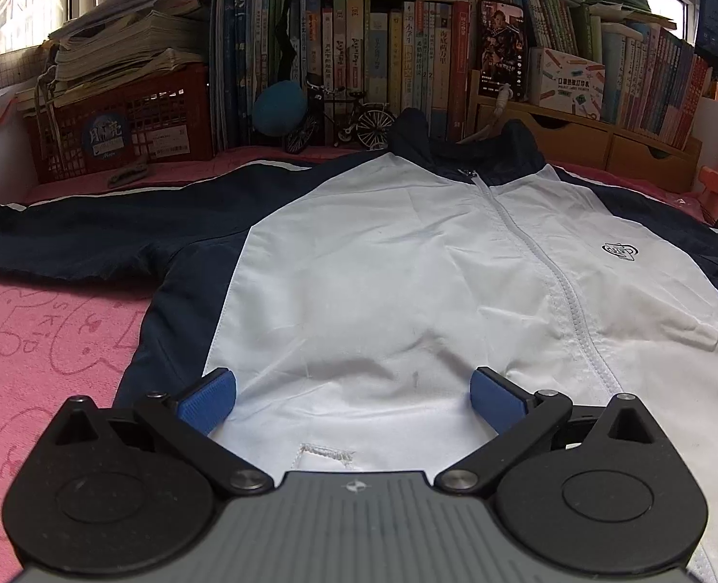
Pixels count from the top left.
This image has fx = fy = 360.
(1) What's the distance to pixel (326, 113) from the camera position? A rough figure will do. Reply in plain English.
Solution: Approximately 45 cm.
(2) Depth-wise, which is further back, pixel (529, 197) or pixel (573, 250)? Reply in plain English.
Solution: I'd go with pixel (529, 197).
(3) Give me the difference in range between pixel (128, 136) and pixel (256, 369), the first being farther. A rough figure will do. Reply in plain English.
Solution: Approximately 28 cm.
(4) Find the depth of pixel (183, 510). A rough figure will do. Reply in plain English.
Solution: Maybe 5 cm.
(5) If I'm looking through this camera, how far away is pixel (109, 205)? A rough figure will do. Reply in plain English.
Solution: About 29 cm from the camera.
